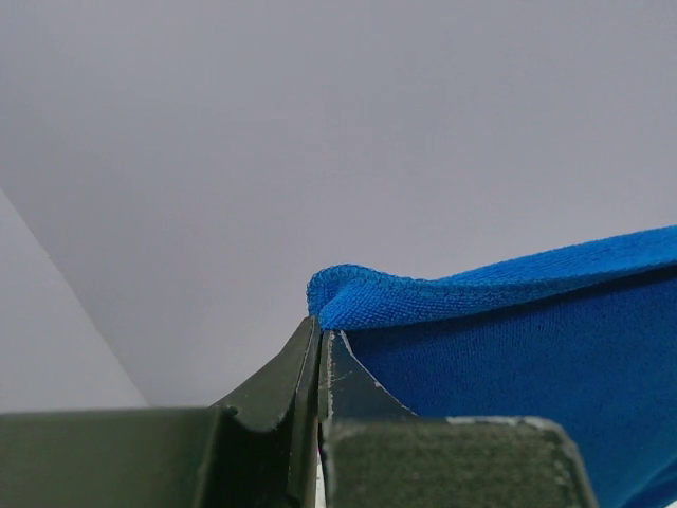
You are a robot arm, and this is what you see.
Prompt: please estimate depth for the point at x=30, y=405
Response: 51.6 cm

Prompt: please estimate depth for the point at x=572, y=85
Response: 52.8 cm

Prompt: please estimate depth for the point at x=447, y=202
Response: 61.0 cm

